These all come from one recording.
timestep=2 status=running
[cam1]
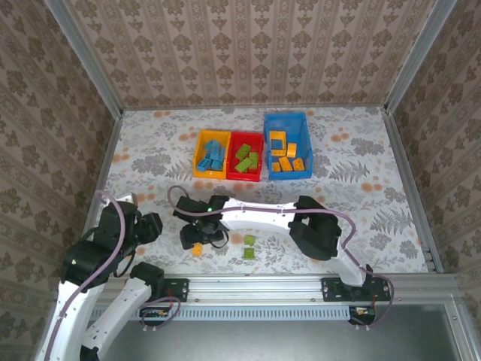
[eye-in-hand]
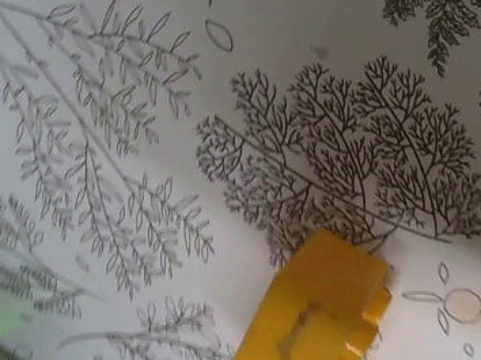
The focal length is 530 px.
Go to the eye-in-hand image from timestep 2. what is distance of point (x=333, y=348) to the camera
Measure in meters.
Roughly 0.103 m.
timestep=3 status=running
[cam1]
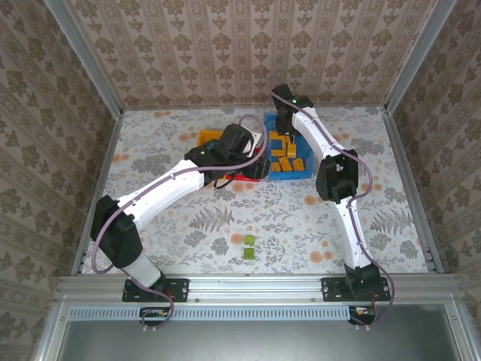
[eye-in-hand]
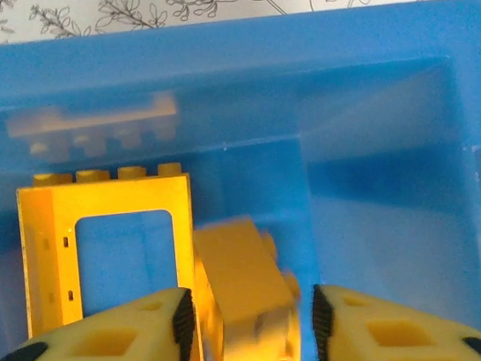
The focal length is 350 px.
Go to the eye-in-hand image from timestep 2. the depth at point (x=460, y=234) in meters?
I'd estimate 0.117 m.
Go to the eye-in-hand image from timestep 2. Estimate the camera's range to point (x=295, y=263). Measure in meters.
0.112 m.
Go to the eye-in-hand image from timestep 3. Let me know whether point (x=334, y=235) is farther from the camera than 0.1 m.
Yes
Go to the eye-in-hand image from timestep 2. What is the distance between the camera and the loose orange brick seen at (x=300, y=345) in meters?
The loose orange brick seen at (x=300, y=345) sits about 0.106 m away.
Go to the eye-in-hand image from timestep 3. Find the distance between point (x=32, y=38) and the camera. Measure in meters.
It's roughly 0.164 m from the lens.
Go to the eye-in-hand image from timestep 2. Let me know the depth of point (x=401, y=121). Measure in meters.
I'd estimate 0.118 m.
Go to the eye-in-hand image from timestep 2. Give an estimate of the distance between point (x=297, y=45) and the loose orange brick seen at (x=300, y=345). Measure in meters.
Around 0.068 m, point to point.
